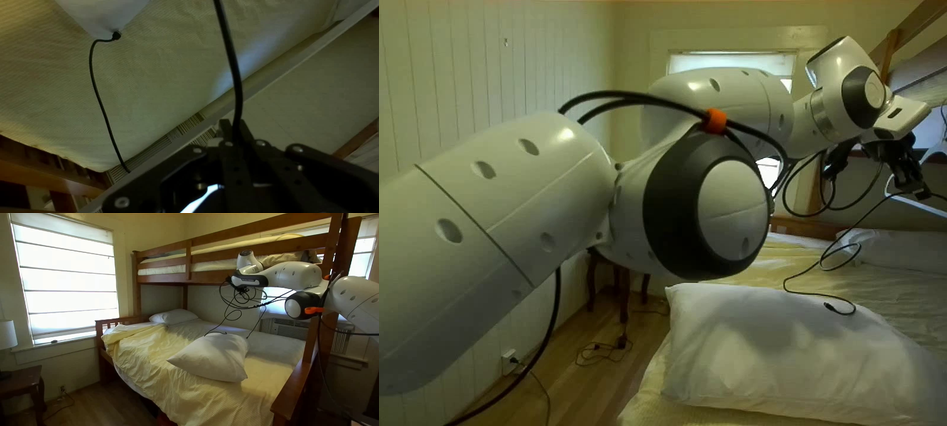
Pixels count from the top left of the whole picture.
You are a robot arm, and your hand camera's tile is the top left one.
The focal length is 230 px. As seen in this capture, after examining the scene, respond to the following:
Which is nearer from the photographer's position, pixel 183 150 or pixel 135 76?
pixel 183 150

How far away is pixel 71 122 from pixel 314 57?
1.279m

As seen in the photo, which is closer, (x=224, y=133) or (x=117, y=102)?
(x=224, y=133)

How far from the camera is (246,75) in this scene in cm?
126.1

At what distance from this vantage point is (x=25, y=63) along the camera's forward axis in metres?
0.548

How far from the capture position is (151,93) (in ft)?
3.038

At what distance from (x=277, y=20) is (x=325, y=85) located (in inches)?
18.73

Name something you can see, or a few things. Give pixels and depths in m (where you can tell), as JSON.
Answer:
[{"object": "black cable", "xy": [229, 49]}, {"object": "bedding", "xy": [167, 77], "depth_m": 0.918}]

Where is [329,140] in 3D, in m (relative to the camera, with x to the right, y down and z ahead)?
(0.694, 0.172, 1.111)

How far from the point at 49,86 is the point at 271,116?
3.295 ft

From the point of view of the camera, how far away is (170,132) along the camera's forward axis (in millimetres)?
1323

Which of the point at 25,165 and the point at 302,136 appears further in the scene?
the point at 302,136

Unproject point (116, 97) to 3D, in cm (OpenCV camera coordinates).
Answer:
(-26.3, -3.4, 81.3)

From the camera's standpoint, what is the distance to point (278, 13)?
1003 mm

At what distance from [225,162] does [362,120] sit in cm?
133.4

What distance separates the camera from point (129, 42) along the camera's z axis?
2.243ft

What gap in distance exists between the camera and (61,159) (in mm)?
887

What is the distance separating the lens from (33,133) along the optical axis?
691 mm
